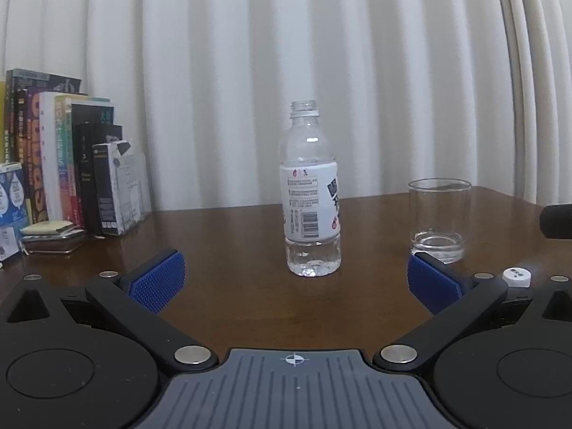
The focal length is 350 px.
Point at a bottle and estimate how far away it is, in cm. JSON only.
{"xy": [309, 187], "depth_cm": 33.2}
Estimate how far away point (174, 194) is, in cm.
70.1
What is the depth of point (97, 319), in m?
0.08
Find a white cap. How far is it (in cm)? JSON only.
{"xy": [516, 276], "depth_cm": 26.9}
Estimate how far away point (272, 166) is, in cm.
72.9
